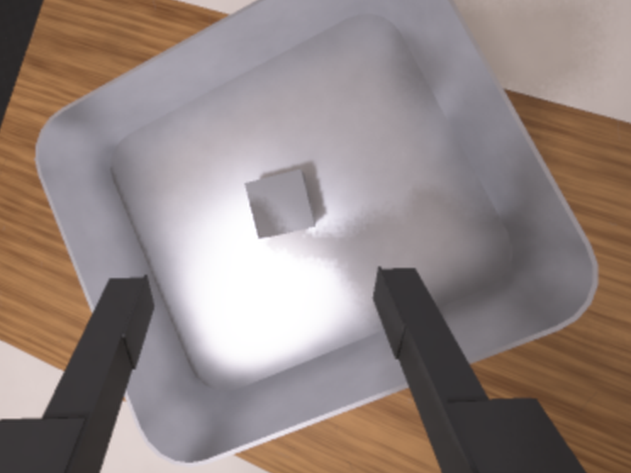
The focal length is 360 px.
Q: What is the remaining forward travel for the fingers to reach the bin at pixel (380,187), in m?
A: 0.141
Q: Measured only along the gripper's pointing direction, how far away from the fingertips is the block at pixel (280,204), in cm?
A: 11.3
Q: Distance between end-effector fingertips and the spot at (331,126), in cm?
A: 18.2
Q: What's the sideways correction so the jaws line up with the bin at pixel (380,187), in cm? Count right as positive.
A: 9.3
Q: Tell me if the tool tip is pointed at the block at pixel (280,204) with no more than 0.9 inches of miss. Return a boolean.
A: False
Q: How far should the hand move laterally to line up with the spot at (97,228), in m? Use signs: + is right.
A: -0.119
